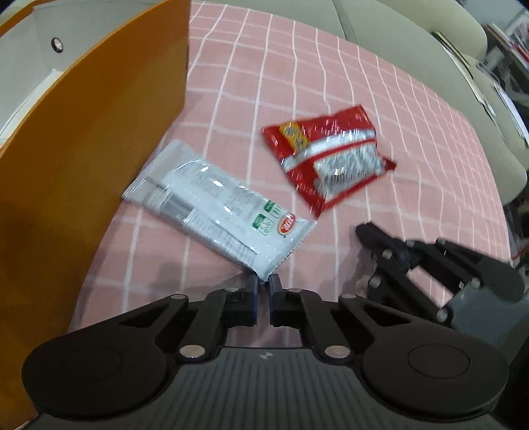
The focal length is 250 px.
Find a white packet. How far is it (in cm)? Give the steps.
Pixel: (218, 212)
Edges: (201, 240), (237, 179)
Apparent size = sqrt((237 - 201)^2 + (240 - 179)^2) = 71 px
Actual size ≈ 5.2 cm
Distance from the camera = focal length * actual size / apparent size = 250 * 5.2 / 71 = 18.3 cm
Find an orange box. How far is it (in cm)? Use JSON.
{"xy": [83, 165], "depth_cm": 10.0}
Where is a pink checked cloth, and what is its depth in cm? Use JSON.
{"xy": [331, 83], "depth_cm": 27.2}
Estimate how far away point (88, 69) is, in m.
0.070
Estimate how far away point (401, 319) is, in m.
0.073
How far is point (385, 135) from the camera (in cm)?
26.7
